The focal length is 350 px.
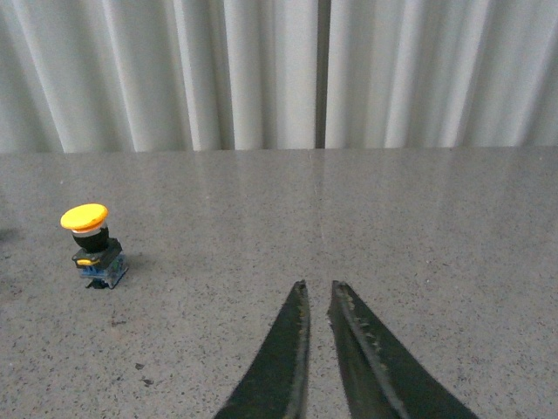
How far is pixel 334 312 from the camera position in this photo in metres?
0.096

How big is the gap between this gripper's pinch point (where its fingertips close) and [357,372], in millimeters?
28

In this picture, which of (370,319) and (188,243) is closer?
(370,319)

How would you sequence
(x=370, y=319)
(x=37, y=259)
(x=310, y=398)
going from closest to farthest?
(x=370, y=319)
(x=310, y=398)
(x=37, y=259)

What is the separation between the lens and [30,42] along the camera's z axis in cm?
57.9

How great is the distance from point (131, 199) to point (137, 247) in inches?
5.15

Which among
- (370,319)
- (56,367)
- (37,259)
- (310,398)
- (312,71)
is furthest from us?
(312,71)

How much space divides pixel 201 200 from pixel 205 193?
0.022 m

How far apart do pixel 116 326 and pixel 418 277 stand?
28.2cm

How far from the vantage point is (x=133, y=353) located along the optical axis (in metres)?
0.272

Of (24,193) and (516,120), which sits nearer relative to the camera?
(24,193)

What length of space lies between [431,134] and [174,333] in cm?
61.2

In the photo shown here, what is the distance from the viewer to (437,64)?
62.4cm

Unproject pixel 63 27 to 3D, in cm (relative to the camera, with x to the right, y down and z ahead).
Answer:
(-36.8, -31.7, 58.5)

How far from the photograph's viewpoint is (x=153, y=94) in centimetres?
65.0

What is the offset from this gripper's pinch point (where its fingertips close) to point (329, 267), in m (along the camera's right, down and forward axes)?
(0.043, 0.033, 0.257)

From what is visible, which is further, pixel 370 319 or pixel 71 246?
pixel 71 246

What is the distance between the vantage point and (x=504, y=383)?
0.798 ft

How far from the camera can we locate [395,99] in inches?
25.01

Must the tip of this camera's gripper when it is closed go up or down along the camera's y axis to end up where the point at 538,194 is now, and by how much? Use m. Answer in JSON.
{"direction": "up", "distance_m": 0.050}

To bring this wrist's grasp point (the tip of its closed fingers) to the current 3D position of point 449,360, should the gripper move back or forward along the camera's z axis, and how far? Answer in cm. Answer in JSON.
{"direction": "forward", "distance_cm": 16.0}

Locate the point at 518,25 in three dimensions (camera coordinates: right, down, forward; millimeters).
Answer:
(408, -321, 588)

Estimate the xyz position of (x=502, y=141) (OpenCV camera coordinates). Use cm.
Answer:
(44.5, -14.3, 68.6)

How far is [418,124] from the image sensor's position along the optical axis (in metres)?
0.673

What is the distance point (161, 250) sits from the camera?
0.390 m

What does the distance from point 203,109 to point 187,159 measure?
0.103 metres

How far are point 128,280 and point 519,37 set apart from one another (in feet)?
2.372
